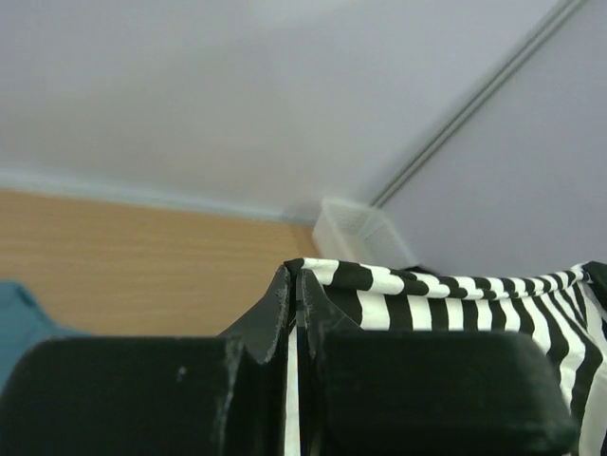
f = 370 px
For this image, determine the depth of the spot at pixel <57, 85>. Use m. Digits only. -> 0.528
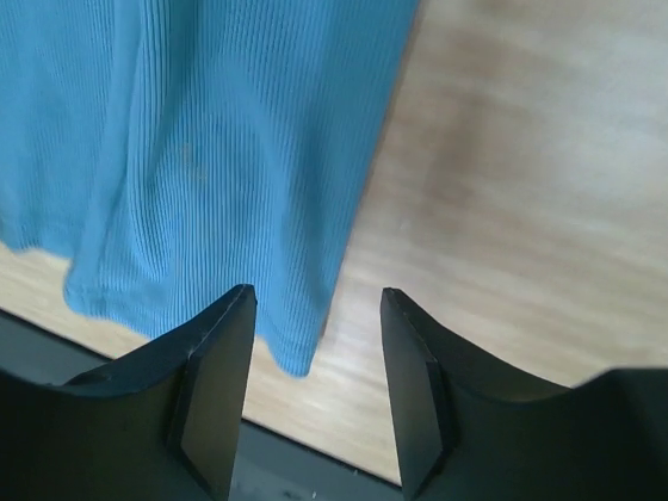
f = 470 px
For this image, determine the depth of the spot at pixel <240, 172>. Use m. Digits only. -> 0.170
